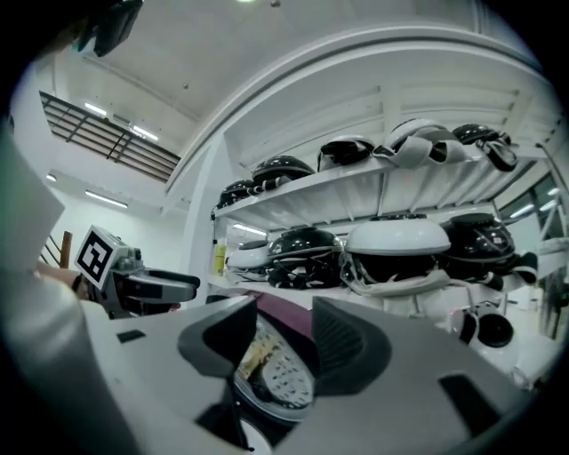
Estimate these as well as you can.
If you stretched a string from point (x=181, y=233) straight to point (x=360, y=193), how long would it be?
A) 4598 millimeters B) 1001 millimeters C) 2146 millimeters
A)

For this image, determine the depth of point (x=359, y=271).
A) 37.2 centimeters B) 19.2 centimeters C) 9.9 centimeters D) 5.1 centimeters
A)

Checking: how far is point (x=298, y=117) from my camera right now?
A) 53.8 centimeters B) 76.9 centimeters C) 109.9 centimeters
C)

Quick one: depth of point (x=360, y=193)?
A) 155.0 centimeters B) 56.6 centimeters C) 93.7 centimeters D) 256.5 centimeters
B)

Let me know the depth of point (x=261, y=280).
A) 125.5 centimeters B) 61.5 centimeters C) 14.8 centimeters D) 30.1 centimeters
B)

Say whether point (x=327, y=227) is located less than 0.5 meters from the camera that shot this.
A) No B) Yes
A)

